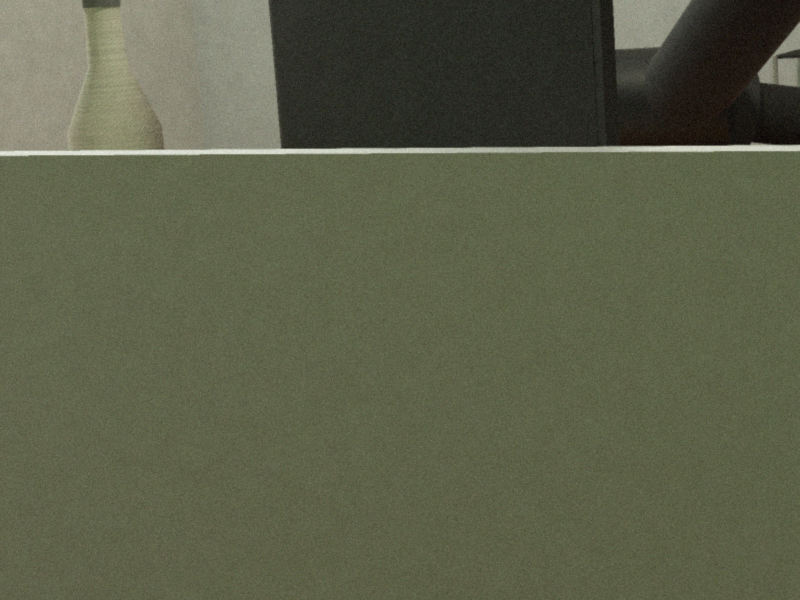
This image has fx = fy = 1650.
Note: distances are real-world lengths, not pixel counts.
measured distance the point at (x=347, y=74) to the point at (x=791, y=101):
0.51 m
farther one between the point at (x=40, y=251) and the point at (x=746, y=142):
the point at (x=746, y=142)
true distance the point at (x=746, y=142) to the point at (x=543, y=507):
0.81 m
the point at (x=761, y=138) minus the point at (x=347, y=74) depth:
0.31 m
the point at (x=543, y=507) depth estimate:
0.83 m
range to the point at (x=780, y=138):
1.57 m
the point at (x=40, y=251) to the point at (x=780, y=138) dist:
0.83 m
